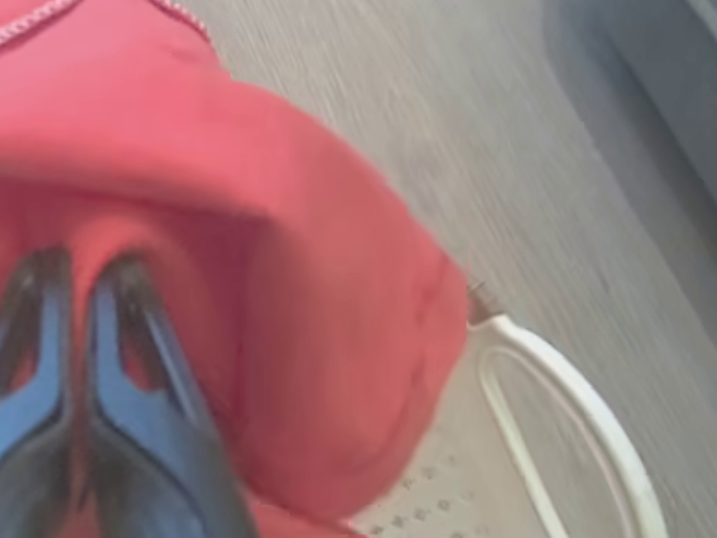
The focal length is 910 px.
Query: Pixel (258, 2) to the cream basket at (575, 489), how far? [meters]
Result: around 0.37 m
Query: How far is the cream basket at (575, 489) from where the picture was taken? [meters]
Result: around 0.33 m
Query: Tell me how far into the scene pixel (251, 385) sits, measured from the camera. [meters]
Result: around 0.11 m
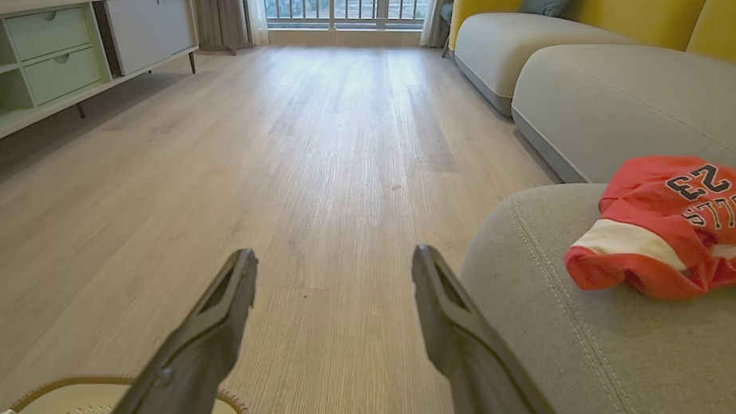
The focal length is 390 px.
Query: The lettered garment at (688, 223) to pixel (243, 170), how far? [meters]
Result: around 1.22 m
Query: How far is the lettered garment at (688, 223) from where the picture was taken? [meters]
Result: around 0.29 m
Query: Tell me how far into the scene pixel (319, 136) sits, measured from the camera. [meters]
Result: around 1.60 m
